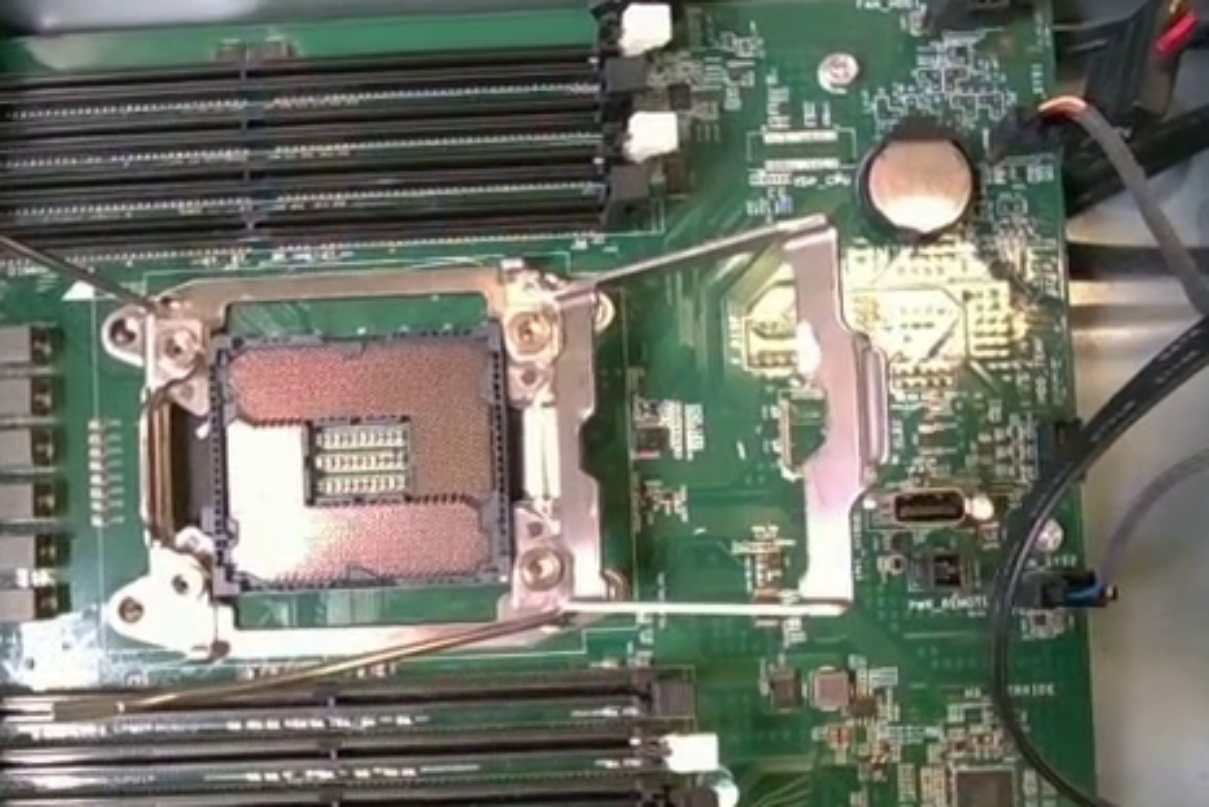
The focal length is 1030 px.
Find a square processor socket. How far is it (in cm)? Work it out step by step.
Pixel: (361, 452)
Endpoints: (216, 464), (501, 453)
Span in pixels = sqrt((501 - 216)**2 + (464 - 453)**2) = 285 px
Actual span ~ 5.7 cm
Depth = focal length * actual span / span in pixels = 1030 * 5.7 / 285 = 20.6 cm
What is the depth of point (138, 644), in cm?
20.5
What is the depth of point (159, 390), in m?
0.203
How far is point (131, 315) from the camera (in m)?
0.206
